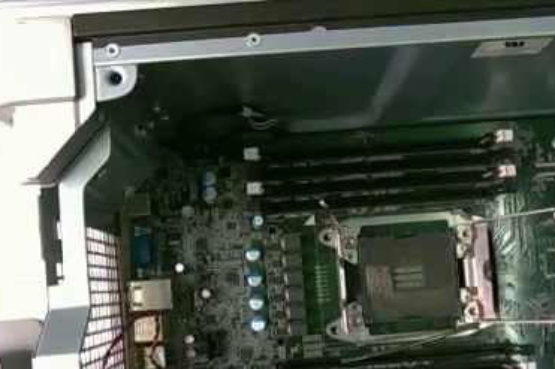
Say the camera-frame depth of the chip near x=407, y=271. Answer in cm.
35.4
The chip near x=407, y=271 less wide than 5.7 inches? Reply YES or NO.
YES.
